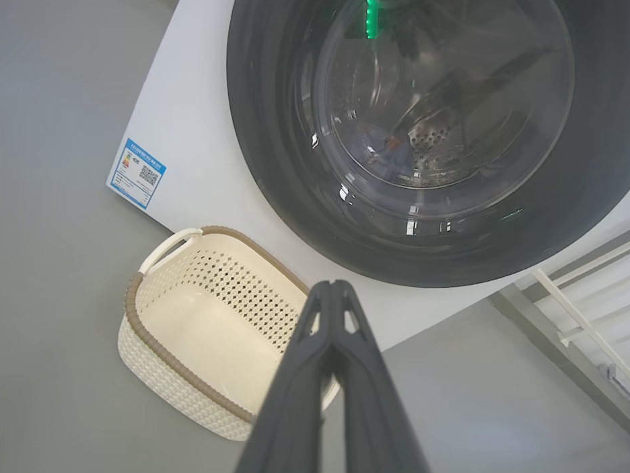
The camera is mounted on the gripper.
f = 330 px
Input: What depth does the camera see pixel <519, 300> at? Use centimetres. Just the number.
Output: 138.7
Input: Looking at this photo, what's the depth of pixel <204, 443>? Use centimetres. Just the number.
Output: 43.6
Input: Need depth of pixel <287, 56> from the camera. Use centimetres. Just the number.
Output: 36.5
Input: Looking at this photo, what's the depth of pixel <600, 139>? Use centimetres. Just the number.
Output: 31.6
Input: Kindly provide the distance between pixel <287, 56> and pixel <600, 139>. Use centimetres. Just the number.
Output: 35.1
Input: Measured from the camera, is pixel <456, 184> farther than pixel <23, 31>?
Output: No.
